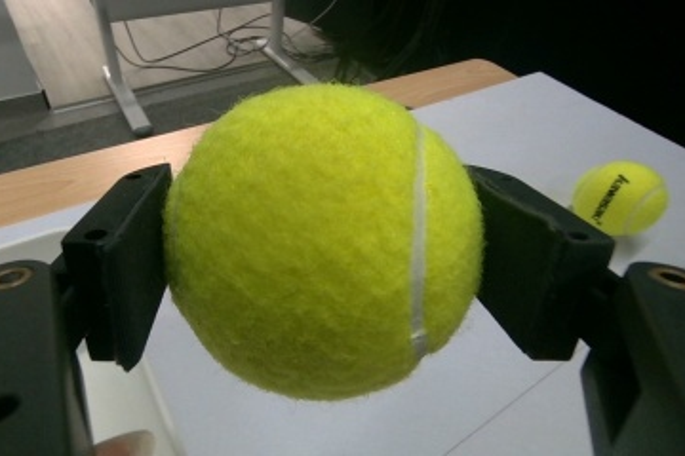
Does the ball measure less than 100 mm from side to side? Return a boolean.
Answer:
True
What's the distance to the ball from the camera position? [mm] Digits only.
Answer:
70
